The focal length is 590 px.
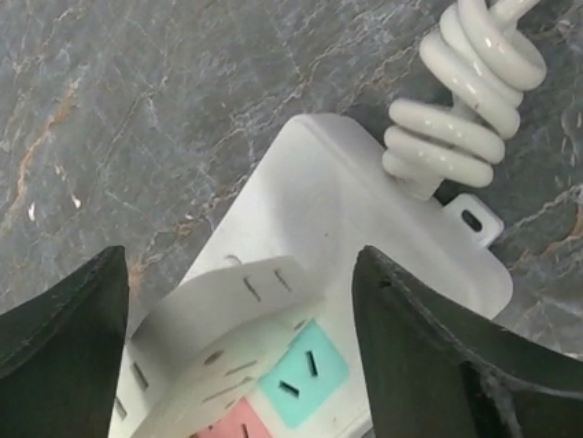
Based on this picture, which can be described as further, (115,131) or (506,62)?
(115,131)

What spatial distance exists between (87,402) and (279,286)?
0.06 m

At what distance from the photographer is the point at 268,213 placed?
186mm

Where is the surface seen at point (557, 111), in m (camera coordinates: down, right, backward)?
(-0.029, 0.071, -0.163)

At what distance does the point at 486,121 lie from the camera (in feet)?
0.50

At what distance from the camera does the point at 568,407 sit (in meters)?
0.05

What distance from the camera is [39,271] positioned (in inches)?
13.11

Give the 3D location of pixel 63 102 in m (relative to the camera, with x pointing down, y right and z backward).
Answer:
(-0.062, -0.122, -0.305)

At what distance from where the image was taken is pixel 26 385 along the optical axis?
0.08 meters

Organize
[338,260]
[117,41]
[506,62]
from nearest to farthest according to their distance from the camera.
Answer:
[506,62] < [338,260] < [117,41]

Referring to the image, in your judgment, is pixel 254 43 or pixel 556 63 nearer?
pixel 556 63

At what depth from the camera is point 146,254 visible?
0.895 feet

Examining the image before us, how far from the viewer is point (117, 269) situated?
5.08 inches

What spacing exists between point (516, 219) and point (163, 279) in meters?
0.16

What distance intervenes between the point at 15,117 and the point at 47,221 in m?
0.07

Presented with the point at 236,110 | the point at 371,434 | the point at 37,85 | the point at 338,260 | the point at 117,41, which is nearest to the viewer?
the point at 338,260

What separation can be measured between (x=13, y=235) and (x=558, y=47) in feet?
1.02

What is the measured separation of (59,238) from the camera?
31.8 cm

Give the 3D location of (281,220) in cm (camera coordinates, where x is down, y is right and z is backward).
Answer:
(0.0, -0.3, -18.3)

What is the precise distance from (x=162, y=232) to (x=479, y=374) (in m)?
0.21

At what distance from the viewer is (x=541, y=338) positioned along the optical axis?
0.563 ft

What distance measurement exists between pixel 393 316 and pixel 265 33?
14.4cm

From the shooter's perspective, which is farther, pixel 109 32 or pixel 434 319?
pixel 109 32
